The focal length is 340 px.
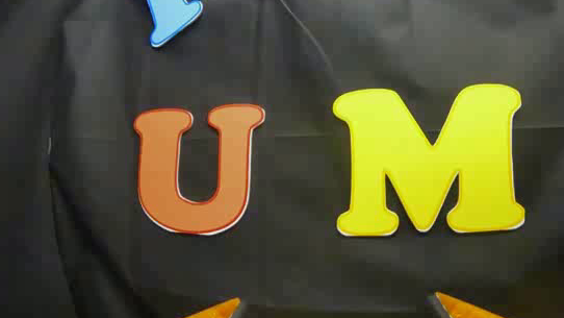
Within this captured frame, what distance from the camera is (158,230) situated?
60.7cm

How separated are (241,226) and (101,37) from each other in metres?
0.588

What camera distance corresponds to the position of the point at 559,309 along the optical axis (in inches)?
16.39

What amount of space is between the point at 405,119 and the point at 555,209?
1.054 ft

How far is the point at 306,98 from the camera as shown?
557 mm

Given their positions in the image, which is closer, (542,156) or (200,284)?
(542,156)

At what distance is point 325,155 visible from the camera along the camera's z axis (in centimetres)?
54.1

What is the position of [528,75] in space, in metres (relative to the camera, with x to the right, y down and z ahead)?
(0.412, -0.163, 0.437)

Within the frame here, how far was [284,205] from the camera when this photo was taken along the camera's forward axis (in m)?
0.552

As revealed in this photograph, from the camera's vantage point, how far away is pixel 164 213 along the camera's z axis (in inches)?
23.93

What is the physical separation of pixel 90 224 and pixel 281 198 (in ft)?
1.471

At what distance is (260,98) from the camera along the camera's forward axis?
1.897ft

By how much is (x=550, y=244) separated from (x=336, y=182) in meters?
0.405

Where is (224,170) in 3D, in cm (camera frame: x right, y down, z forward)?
(-10.3, 2.3, 58.3)

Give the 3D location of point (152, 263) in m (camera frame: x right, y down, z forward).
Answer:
(-0.268, 0.234, 0.609)

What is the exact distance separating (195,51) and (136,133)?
0.218 metres

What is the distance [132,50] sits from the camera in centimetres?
64.3

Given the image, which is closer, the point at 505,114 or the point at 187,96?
the point at 505,114

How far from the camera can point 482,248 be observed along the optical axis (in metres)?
0.459

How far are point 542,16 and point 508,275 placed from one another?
1.802 ft
